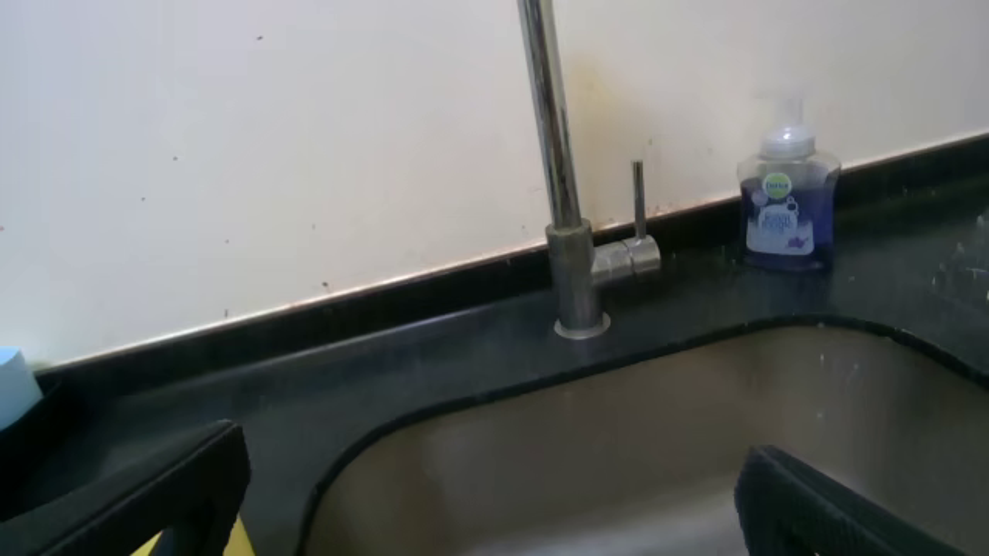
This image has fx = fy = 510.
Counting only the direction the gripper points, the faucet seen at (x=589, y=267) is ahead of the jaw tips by 0.309 m.
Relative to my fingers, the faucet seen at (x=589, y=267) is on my right.
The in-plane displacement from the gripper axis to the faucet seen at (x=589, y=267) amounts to 0.075 m right and 0.113 m down.
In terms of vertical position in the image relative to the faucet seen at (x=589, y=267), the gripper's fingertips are further down.
